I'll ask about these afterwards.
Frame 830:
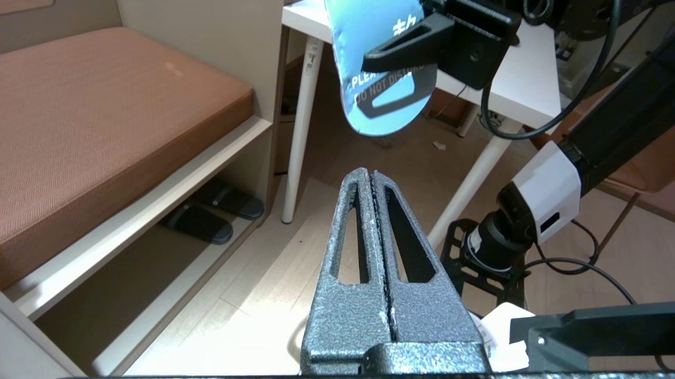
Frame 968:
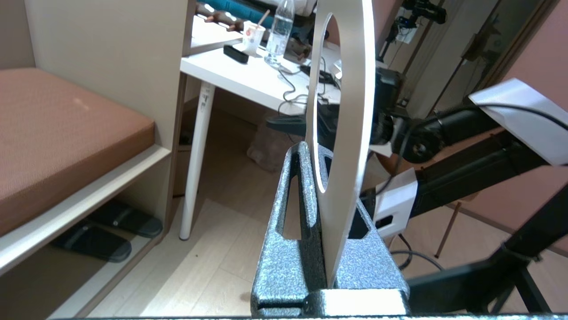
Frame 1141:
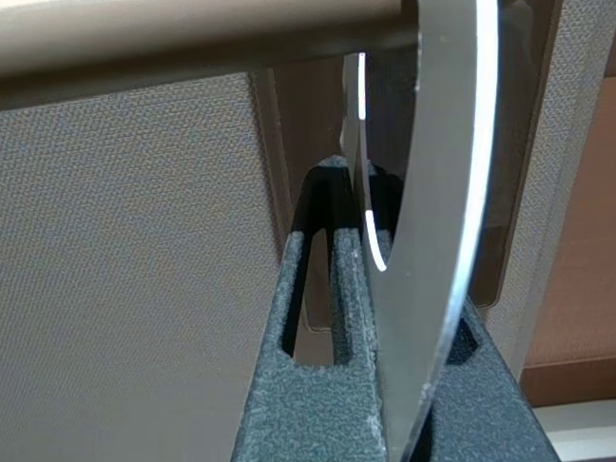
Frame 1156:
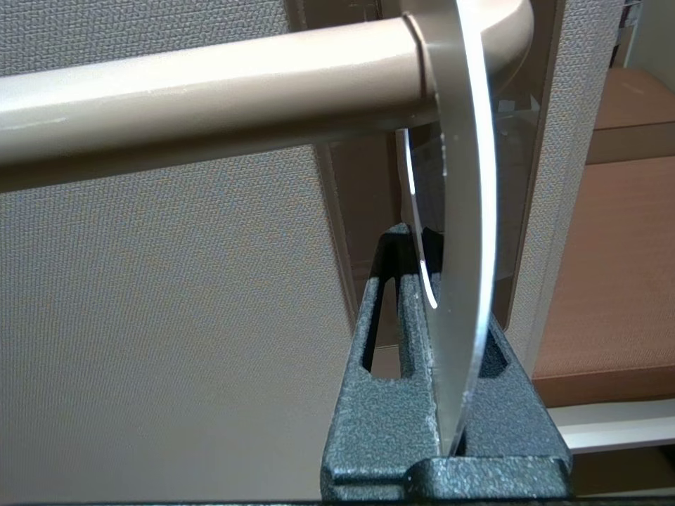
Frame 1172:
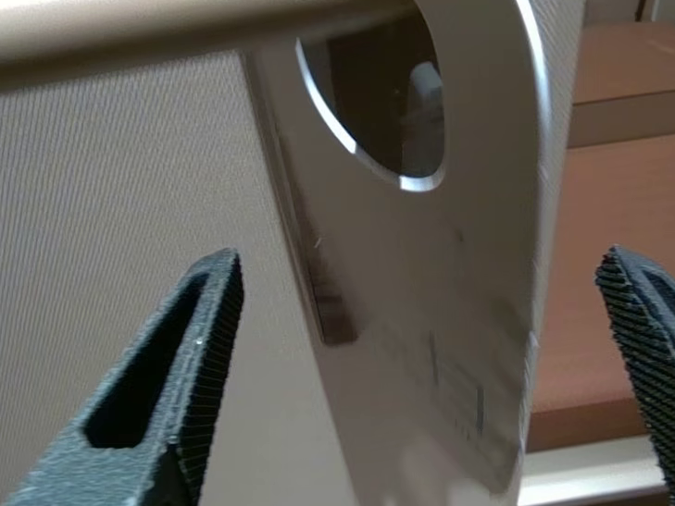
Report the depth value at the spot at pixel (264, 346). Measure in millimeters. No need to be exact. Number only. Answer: 258
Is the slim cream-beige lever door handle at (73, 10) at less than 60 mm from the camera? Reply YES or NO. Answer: NO
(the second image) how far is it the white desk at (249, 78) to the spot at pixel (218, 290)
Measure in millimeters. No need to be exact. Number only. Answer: 751
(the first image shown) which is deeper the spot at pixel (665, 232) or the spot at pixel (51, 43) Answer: spot at pixel (665, 232)
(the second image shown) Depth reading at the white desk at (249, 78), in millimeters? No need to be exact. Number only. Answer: 774
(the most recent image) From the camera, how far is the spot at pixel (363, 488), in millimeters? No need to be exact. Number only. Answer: 340
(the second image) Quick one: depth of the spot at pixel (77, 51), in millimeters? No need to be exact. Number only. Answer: 810
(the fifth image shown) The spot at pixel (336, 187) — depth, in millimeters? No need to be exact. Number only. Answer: 179
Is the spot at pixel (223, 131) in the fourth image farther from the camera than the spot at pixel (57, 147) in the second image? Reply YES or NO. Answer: NO
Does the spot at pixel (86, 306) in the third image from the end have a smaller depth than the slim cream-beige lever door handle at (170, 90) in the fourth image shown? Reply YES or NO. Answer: NO
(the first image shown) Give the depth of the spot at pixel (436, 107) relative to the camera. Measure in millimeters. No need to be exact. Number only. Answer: 1849
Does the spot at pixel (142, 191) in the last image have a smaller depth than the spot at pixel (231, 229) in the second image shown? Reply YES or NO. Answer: YES
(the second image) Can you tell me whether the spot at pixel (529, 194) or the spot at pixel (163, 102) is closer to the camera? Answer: spot at pixel (163, 102)
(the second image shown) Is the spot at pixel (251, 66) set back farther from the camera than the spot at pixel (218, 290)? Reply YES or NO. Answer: NO
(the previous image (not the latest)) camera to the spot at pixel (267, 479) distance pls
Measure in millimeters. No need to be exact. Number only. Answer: 327
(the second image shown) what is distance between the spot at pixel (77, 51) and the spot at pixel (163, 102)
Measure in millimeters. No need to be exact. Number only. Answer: 278
